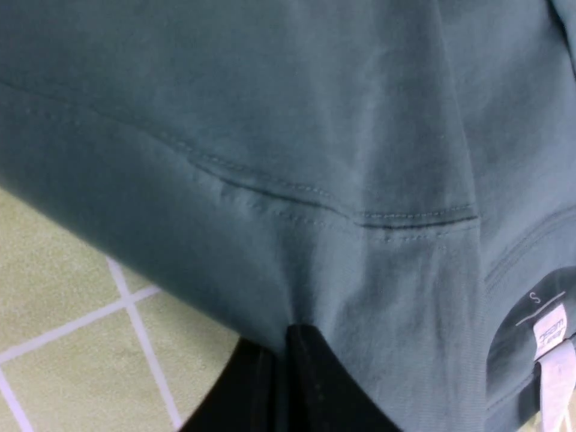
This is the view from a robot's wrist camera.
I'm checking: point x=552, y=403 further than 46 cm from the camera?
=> no
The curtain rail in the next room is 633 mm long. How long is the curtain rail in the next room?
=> The curtain rail in the next room is 633 mm long.
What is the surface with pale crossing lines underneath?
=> It is underneath the blue-grey garment.
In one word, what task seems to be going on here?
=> Folding
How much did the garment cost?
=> The photo doesn't show what the garment cost, so I can't tell.
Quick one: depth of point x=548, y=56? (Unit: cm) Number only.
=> 21.3
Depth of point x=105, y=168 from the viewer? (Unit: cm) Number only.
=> 14.7
